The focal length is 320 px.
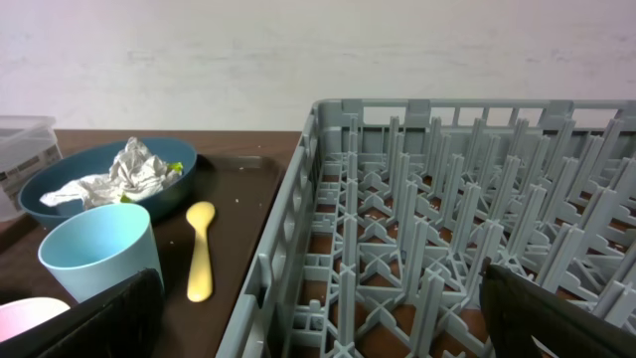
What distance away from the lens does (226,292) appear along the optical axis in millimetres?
296

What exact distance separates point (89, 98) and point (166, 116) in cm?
15.7

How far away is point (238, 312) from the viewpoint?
0.171 m

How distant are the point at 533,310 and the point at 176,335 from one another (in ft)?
0.877

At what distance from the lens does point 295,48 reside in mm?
548

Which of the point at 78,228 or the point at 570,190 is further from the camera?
the point at 570,190

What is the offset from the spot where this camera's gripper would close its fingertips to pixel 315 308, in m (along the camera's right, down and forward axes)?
(0.001, 0.073, 0.170)

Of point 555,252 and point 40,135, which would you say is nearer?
point 555,252

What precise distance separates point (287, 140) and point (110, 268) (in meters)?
0.392

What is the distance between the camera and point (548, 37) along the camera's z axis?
502 mm

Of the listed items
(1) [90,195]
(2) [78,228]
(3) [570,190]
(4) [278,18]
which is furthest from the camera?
(4) [278,18]

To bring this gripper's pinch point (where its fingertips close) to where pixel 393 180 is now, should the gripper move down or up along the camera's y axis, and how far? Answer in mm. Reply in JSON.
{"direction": "up", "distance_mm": 31}

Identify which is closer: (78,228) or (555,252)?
(555,252)

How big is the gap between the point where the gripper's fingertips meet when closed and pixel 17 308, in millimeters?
211

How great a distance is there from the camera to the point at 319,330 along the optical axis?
10.07 inches

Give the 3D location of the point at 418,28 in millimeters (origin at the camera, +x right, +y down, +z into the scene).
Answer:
(167, -239, 514)

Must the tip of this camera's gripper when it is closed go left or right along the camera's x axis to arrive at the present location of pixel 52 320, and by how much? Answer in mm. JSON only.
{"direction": "left", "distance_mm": 52}

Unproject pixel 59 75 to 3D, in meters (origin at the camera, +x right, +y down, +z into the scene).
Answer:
(-0.495, -0.198, 0.618)

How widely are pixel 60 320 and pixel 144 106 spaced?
65.9cm

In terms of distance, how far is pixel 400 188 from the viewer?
0.347m

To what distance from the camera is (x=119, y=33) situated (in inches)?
22.23

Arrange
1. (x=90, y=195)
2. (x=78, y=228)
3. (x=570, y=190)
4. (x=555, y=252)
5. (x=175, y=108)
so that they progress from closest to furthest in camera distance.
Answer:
(x=555, y=252)
(x=78, y=228)
(x=90, y=195)
(x=570, y=190)
(x=175, y=108)

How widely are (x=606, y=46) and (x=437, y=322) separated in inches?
21.37

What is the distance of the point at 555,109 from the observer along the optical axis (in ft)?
1.437

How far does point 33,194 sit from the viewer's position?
1.269 feet

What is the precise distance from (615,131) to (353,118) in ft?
1.153

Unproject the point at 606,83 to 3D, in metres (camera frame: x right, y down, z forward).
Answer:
(0.482, -0.156, 0.528)
